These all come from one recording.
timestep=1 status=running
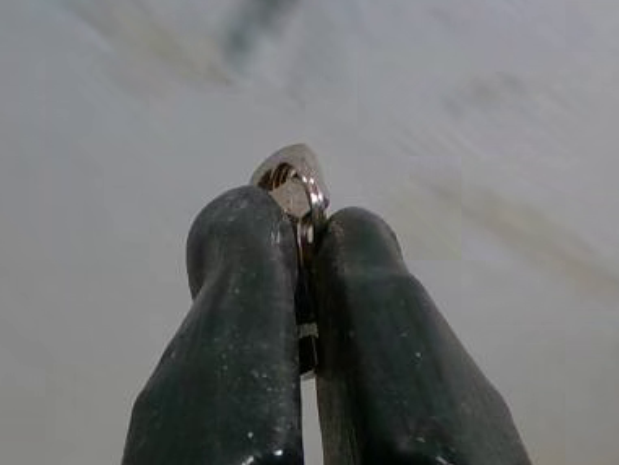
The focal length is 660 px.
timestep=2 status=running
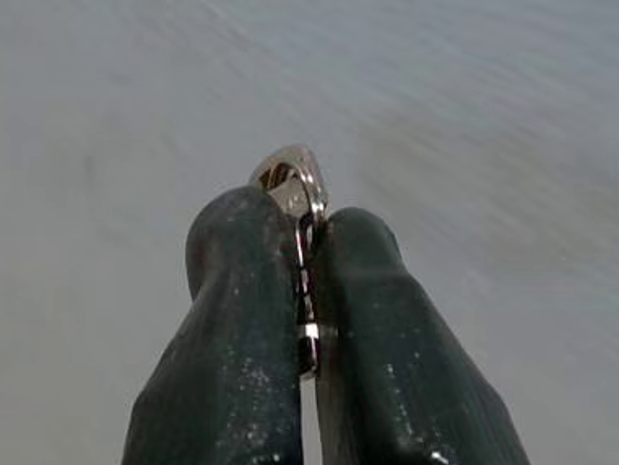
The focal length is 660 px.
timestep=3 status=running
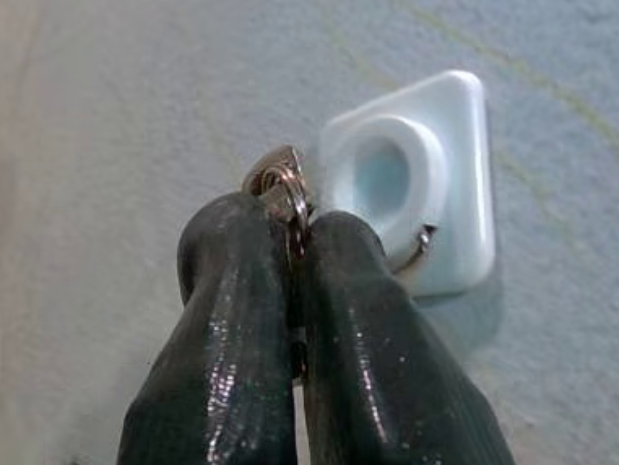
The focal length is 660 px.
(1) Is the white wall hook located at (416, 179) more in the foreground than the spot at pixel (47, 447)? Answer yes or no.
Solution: yes
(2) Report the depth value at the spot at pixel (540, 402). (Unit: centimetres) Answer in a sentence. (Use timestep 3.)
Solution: I'd estimate 10.6 cm.
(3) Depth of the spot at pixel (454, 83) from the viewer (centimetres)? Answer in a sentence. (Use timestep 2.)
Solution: The camera is 18.8 cm from the spot at pixel (454, 83).
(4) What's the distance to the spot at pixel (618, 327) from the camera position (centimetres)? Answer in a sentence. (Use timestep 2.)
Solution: I'd estimate 18.1 cm.
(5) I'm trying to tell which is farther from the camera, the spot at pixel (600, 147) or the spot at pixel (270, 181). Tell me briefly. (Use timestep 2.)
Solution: Looks like the spot at pixel (600, 147).
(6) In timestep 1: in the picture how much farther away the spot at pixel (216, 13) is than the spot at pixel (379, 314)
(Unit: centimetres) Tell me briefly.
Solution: 35.2 cm behind.
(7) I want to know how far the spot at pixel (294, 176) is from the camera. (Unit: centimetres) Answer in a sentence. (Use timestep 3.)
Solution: It's 13.0 cm away.
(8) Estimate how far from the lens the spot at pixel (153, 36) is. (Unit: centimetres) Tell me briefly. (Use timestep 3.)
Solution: About 23.2 cm.
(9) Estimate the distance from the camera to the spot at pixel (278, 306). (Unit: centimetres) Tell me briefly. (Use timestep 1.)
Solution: 7.3 cm or so.
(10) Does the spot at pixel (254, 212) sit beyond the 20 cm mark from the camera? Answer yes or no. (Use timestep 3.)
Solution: no
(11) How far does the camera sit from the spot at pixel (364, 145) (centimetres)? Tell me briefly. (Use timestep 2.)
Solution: Maybe 20.5 cm.
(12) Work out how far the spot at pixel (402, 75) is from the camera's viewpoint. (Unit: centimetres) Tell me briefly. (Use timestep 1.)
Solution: Close to 43.3 cm.
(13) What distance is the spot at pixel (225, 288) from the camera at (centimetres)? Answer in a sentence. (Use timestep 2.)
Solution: The depth is 7.5 cm.
